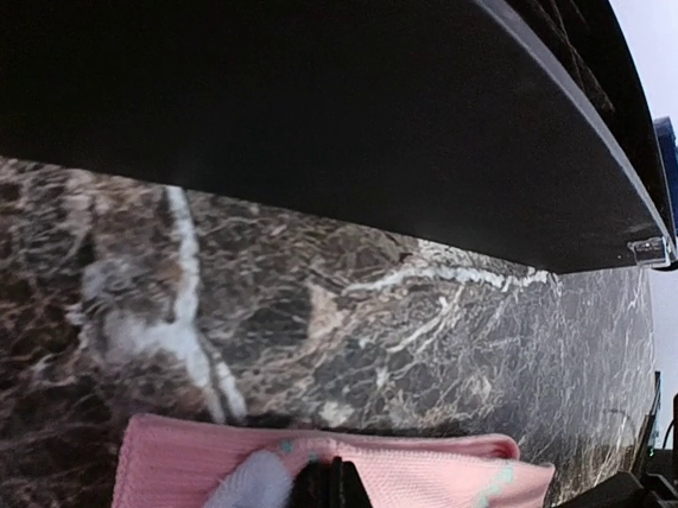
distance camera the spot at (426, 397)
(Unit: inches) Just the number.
5.3
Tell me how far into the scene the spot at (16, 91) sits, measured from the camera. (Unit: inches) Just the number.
1.7
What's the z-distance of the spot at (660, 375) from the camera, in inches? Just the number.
22.0
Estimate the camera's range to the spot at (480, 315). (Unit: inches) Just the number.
6.3
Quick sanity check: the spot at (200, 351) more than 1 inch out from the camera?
Yes
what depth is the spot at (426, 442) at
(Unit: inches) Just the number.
4.7
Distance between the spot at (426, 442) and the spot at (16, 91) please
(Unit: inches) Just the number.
5.4
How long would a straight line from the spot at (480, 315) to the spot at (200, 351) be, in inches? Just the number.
4.6
